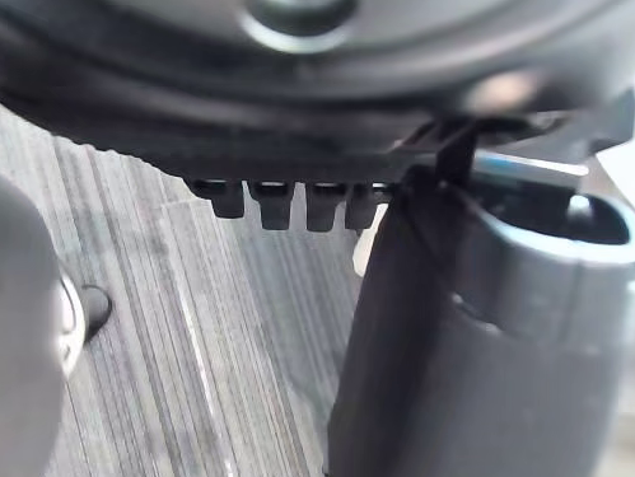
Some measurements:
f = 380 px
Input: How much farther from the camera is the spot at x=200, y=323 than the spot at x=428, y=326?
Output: 52.3 cm
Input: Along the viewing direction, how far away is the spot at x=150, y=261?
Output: 56.0 cm
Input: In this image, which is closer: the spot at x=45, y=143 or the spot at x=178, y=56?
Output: The spot at x=178, y=56
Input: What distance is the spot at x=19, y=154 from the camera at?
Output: 51.8 cm
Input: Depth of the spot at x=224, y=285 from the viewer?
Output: 59.4 cm
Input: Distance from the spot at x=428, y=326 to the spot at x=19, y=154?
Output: 64.5 cm
